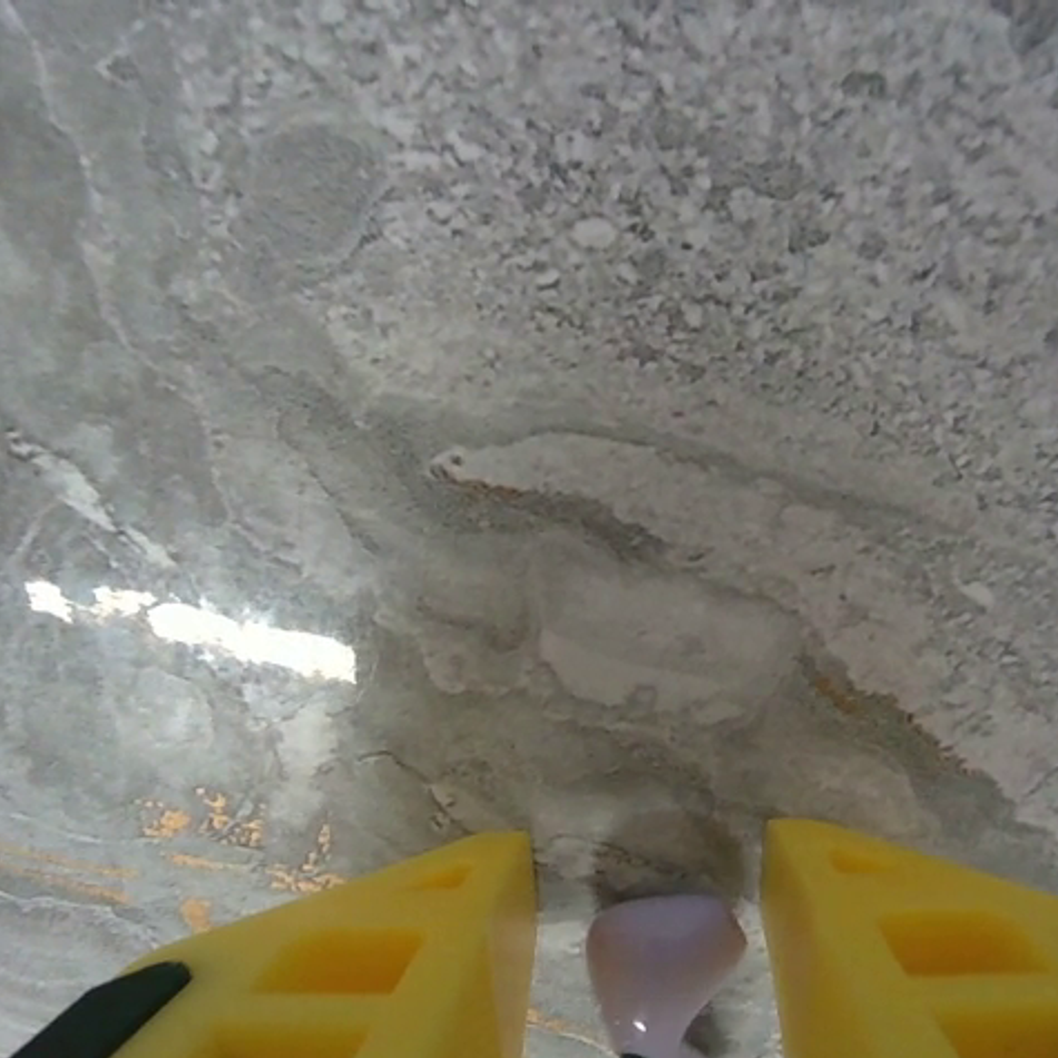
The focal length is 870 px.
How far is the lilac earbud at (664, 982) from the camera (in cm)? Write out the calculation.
Actual size ≈ 1.4 cm
Edges: (591, 982), (722, 982)
Size in pixels = 722 − 591 = 131 px
Distance from the camera = focal length × actual size / size in pixels = 870 × 1.4 / 131 = 9.3 cm
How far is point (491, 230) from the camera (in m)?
0.072
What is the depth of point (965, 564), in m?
0.082
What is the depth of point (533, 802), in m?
0.091
